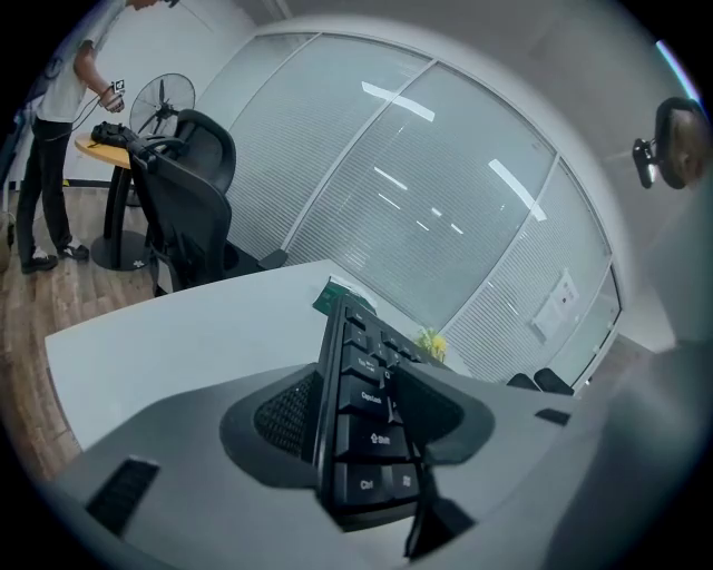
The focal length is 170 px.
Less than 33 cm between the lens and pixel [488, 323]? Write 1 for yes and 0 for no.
0
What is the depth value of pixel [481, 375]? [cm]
It's about 84.2 cm away.
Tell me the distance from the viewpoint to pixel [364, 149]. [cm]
About 78.1 cm from the camera.
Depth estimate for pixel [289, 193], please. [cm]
That's 89.4 cm.
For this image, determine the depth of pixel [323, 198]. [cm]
Its depth is about 87.1 cm.
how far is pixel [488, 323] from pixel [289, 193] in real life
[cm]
Estimated: 138.0 cm.
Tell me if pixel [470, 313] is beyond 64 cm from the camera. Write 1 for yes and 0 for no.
1
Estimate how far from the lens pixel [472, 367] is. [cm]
Its depth is about 84.6 cm.
